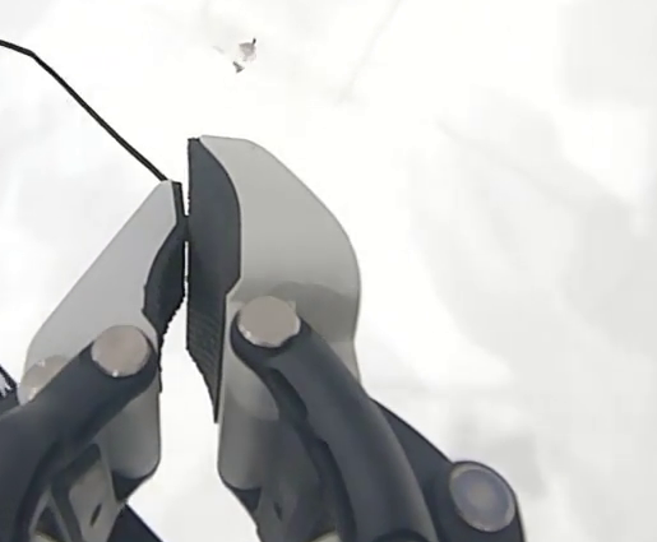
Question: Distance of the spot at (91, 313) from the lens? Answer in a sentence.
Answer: The spot at (91, 313) sits 0.09 metres from the camera.

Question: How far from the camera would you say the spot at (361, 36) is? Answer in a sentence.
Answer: From where the picture was taken, the spot at (361, 36) is about 0.25 metres away.

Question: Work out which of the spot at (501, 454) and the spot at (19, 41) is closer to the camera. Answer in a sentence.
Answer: Checking the spot at (501, 454) against the spot at (19, 41), the one with less depth is the spot at (501, 454).

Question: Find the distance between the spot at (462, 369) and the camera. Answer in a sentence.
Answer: The range from the camera to the spot at (462, 369) is 0.25 metres.

